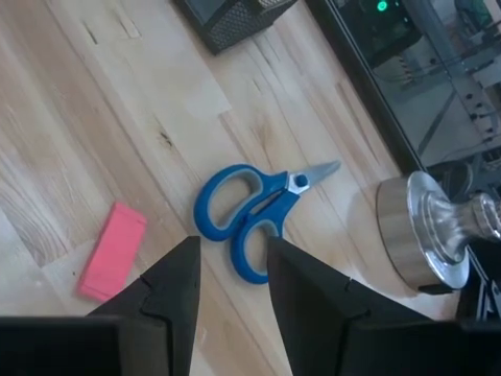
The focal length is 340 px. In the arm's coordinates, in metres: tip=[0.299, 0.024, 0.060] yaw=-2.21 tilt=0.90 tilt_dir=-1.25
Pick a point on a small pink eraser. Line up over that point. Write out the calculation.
Small pink eraser: pixel (112, 259)
Where the gripper would land: (133, 269)
Offset right in the picture ≈ -0.011 m
Offset up in the picture ≈ 0.004 m
Picture right, in the arm's axes = (cos(yaw), sin(yaw)) = (cos(-2.21), sin(-2.21)) = (-0.597, -0.803)
Picture up, in the arm's axes = (-sin(yaw), cos(yaw)) = (0.803, -0.597)
Move = offset right × picture right + offset up × picture up = -0.011 × (-0.597, -0.803) + 0.004 × (0.803, -0.597) = (0.010, 0.006) m
New position = tip + move = (0.299, 0.024) + (0.010, 0.006) = (0.309, 0.030) m
Length of the move = √(0.010² + 0.006²) = 0.012 m
Lined up before moving (within 0.02 m)? 0.012 < 0.02, so yes
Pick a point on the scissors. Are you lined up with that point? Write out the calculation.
Scissors: pixel (281, 187)
Where the gripper would land: (133, 269)
Offset right in the picture ≈ 0.115 m
Offset up in the picture ≈ 0.068 m
Picture right, in the arm's axes = (cos(yaw), sin(yaw)) = (cos(-2.21), sin(-2.21)) = (-0.597, -0.803)
Picture up, in the arm's axes = (-sin(yaw), cos(yaw)) = (0.803, -0.597)
Move = offset right × picture right + offset up × picture up = 0.115 × (-0.597, -0.803) + 0.068 × (0.803, -0.597) = (-0.014, -0.133) m
New position = tip + move = (0.299, 0.024) + (-0.014, -0.133) = (0.285, -0.109) m
Length of the move = √((-0.014)² + (-0.133)²) = 0.134 m
Lined up (within 0.02 m)? 0.134 ≥ 0.02, so no
